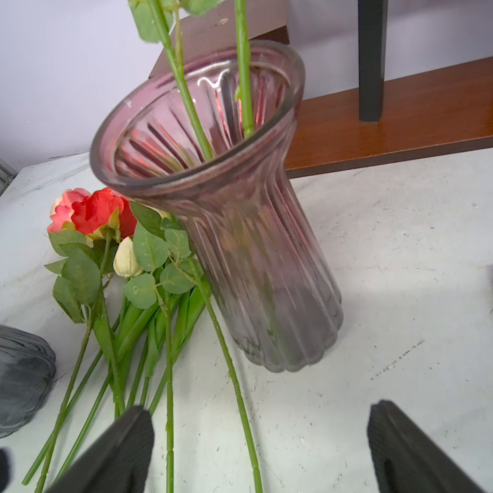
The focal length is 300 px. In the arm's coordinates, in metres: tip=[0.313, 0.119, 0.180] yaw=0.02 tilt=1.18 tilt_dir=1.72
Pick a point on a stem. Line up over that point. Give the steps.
Stem: pixel (243, 46)
Going straight down, the gripper lands at: (325, 472)
Offset right in the picture: about 0.009 m (as if seen from straight overhead; perspective puts the point's pixel left of the landing spot)
Offset up in the picture: about 0.135 m
Picture right, in the arm's axes = (cos(yaw), sin(yaw)) = (cos(0.02), sin(0.02)) = (1.000, 0.020)
Picture up, in the arm's axes = (-sin(yaw), cos(yaw)) = (-0.020, 1.000)
Move = offset right * picture right + offset up * picture up = 0.009 * (1.000, 0.020) + 0.135 * (-0.020, 1.000) = (0.006, 0.135) m
Target = tip + move = (0.313, 0.119) + (0.006, 0.135) = (0.319, 0.254) m
Length of the move = sqrt(0.006^2 + 0.135^2) = 0.135 m
Lined up to begin with (within 0.02 m)? 0.135 >= 0.02, so no
